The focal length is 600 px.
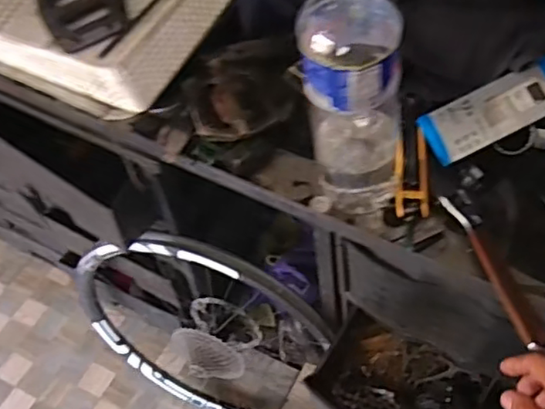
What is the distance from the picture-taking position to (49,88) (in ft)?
2.404

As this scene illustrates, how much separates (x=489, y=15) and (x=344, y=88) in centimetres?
28.6

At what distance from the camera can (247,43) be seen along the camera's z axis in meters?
0.744

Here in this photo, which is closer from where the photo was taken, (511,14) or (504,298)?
(504,298)

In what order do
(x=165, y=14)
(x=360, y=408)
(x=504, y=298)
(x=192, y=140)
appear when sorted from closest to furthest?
(x=504, y=298) < (x=165, y=14) < (x=192, y=140) < (x=360, y=408)

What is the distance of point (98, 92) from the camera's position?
674mm

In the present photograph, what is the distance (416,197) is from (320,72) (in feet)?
0.682

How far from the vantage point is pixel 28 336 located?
5.029ft

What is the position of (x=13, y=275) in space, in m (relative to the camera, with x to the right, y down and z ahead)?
(-0.639, 0.181, 1.627)

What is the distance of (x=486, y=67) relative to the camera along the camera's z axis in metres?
0.683

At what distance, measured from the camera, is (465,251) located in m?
0.649

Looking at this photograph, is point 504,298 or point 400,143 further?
point 400,143

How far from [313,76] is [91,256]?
71.9 centimetres

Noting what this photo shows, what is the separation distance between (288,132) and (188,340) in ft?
1.818

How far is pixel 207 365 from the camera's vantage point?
1139 mm

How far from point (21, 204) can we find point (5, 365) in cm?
45.5

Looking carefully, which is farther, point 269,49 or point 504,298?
point 269,49

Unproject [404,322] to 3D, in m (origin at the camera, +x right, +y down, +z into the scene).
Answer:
(0.183, 0.164, 0.817)

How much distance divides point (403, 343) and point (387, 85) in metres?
0.489

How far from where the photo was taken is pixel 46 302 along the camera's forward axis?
1.566 m

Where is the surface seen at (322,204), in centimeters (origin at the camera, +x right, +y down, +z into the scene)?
(5.9, 0.0, 68.6)

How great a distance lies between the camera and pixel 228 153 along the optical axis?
713 millimetres

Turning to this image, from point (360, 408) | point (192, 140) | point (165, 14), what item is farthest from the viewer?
point (360, 408)
